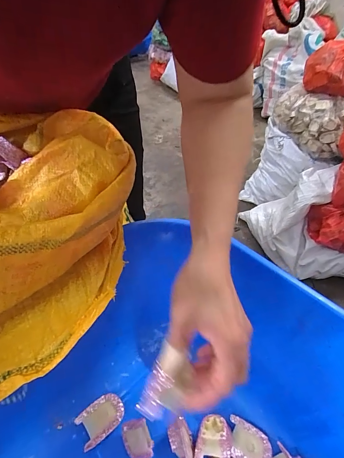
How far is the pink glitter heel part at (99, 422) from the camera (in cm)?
35.0
